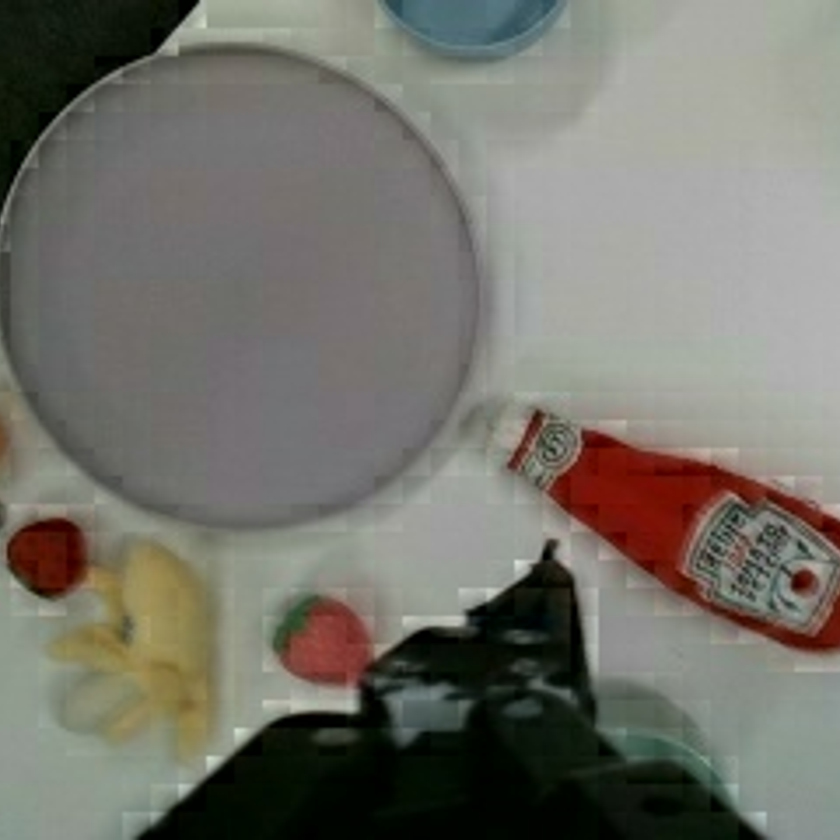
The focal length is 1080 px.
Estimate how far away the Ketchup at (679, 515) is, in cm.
54.0
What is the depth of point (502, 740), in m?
0.104
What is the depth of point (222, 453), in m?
0.570
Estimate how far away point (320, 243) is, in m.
0.572
